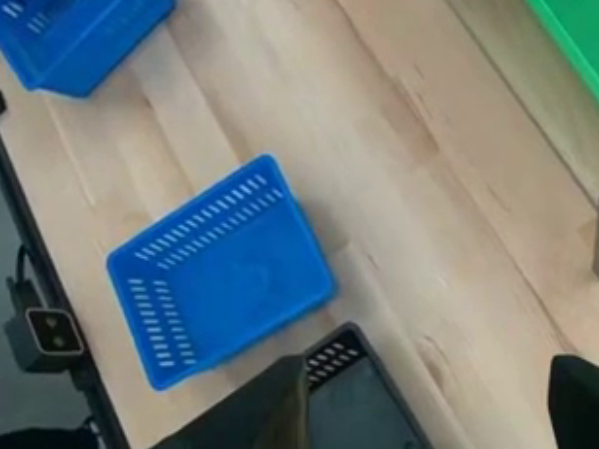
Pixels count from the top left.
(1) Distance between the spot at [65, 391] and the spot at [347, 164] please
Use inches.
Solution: 53.6 in
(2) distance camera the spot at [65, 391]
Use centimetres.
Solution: 162.0 cm
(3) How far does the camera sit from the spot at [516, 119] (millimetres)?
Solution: 452 mm
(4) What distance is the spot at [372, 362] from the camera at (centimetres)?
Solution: 44.8 cm
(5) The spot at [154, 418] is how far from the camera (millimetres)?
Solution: 518 mm
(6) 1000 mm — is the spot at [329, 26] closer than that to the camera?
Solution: yep
